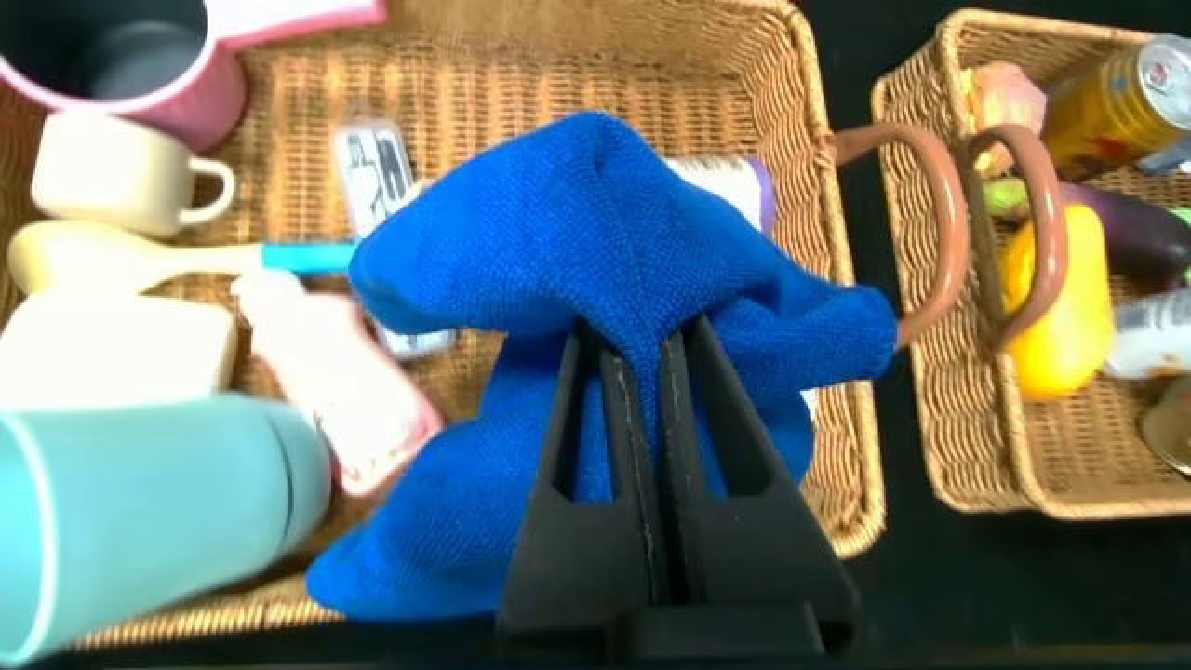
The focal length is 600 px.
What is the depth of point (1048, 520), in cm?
38.4
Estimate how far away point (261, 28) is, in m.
0.27
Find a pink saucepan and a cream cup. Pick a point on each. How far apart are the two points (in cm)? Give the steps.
Pink saucepan: pixel (129, 54), depth: about 28.4 cm
Cream cup: pixel (112, 177), depth: about 24.7 cm
Gap in the image plane: about 7.2 cm
Depth gap = 28.4 - 24.7 = 3.7 cm
Distance = sqrt(gap in the image plane^2 + depth gap^2) = sqrt(7.2^2 + 3.7^2) = 8.1 cm
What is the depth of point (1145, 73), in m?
0.34
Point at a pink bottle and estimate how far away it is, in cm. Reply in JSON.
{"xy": [345, 380], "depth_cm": 26.5}
